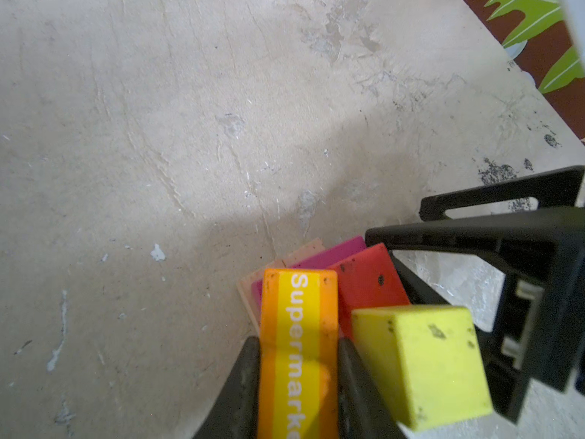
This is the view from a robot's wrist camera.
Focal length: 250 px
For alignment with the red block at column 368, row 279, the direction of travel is right.
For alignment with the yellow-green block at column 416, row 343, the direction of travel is right.
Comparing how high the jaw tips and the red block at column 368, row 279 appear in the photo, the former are lower.
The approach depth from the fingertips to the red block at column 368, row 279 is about 2.5 centimeters.
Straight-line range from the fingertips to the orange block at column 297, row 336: 1.0 centimeters.
